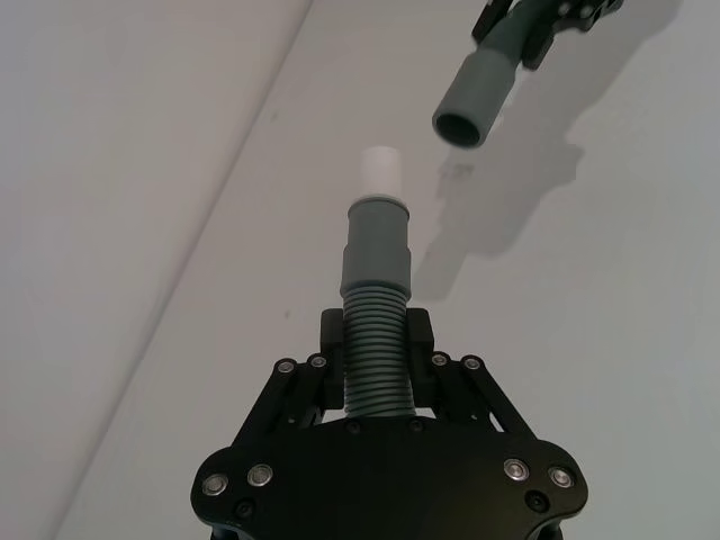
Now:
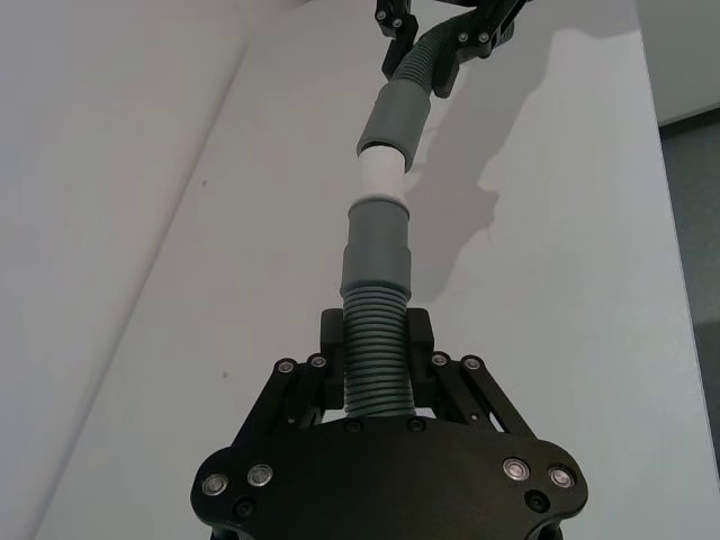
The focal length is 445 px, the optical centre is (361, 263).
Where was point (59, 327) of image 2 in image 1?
[137, 227]
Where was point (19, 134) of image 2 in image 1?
[106, 19]
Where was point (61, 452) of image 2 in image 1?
[135, 345]
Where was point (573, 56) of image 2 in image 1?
out of view
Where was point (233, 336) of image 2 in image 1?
[308, 257]
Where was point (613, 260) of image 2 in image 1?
out of view
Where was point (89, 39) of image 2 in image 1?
out of view
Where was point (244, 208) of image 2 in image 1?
[328, 122]
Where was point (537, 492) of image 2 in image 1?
on the gripper
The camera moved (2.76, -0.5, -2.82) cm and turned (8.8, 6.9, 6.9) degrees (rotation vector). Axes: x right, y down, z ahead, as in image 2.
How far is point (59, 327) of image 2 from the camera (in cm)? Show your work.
In image 1: (137, 227)
Lens distortion: small
Without the rotation = (137, 227) rotated by (-8.8, -6.9, -6.9) degrees = (65, 328)
Parallax in x = 65 - 59 = 6 px, too small to triangulate
Estimated depth ~ 47.4 cm
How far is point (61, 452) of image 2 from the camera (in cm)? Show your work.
In image 1: (135, 345)
Lens distortion: small
Without the rotation = (135, 345) rotated by (-8.8, -6.9, -6.9) degrees = (67, 461)
Parallax in y = 461 - 452 = 9 px, too small to triangulate
Estimated depth ~ 46.1 cm
